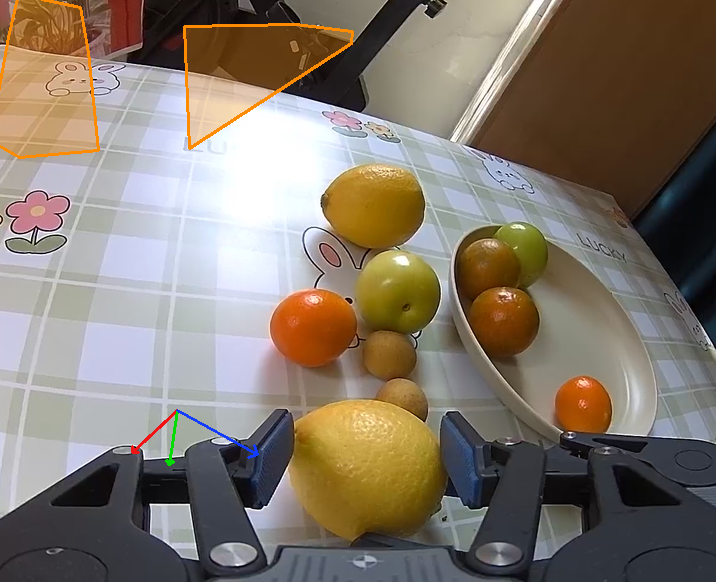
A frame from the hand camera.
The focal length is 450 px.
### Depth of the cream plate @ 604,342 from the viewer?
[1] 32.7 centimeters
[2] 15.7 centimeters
[1]

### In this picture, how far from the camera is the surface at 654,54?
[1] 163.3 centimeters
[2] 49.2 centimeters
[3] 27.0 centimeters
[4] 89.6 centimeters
[2]

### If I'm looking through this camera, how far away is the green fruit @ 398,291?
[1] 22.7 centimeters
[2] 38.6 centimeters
[1]

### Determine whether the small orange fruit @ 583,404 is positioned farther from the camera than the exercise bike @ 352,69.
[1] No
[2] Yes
[1]

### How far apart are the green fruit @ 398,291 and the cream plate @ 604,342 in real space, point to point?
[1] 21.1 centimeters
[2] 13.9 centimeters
[1]

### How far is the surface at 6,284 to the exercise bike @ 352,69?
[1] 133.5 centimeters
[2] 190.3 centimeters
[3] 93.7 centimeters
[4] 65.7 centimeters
[3]

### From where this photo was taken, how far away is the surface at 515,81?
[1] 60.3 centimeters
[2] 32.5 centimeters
[1]

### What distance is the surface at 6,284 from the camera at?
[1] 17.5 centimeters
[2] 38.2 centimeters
[1]

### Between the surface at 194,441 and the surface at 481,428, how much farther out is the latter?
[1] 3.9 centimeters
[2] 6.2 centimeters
[2]

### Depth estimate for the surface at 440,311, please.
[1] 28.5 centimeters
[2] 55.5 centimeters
[1]

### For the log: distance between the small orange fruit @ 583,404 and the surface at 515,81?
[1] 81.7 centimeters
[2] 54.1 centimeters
[2]

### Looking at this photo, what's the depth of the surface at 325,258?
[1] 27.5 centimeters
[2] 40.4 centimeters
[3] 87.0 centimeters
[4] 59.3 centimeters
[1]

